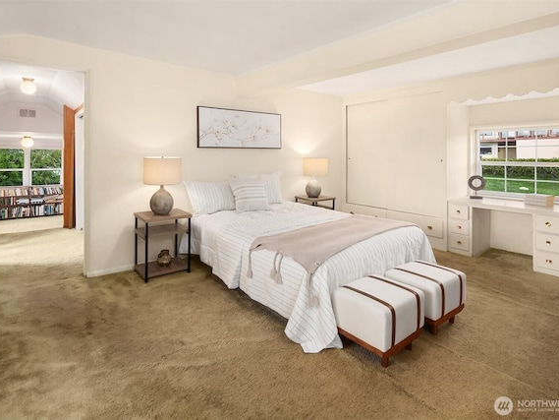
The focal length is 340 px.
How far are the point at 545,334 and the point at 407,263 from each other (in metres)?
1.04

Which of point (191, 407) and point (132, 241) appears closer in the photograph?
point (191, 407)

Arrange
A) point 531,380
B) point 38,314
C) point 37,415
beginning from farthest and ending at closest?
point 38,314, point 531,380, point 37,415

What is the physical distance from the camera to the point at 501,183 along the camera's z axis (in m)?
4.90

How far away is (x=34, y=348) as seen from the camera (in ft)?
7.30

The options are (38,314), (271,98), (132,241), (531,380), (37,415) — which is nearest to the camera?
(37,415)

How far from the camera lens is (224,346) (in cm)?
230

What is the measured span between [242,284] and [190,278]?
800 millimetres

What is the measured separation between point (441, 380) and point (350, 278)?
2.67ft

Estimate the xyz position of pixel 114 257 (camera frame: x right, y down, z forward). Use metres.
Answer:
(-1.84, 0.53, 3.73)

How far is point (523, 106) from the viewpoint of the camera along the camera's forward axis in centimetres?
442

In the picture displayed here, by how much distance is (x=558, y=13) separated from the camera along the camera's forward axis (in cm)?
201

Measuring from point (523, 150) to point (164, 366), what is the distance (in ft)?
16.6

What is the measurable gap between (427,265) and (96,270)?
130 inches

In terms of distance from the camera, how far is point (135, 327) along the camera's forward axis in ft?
8.38

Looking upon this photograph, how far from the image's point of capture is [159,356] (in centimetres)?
217

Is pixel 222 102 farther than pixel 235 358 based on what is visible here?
Yes

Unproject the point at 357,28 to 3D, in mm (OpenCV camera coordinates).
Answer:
(644, -1512, 2838)

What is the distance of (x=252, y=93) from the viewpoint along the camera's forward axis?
4.36 m

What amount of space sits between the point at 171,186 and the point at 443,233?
3670mm

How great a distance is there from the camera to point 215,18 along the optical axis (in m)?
2.63

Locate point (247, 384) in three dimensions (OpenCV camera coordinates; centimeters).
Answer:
(-19, 99, 192)

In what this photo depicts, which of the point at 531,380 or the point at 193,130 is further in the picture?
the point at 193,130
